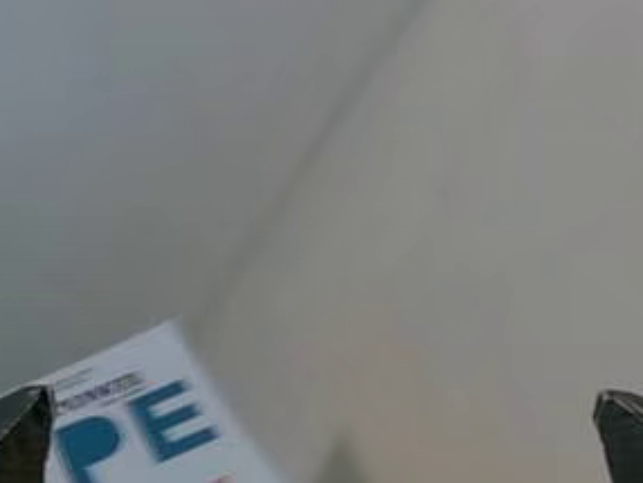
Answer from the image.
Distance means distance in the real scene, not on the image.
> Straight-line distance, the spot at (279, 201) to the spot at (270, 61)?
Approximately 142 millimeters.
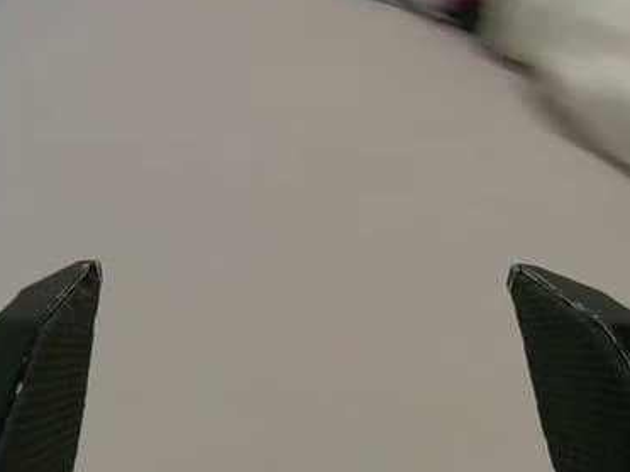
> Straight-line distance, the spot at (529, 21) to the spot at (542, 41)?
Approximately 25 millimeters.
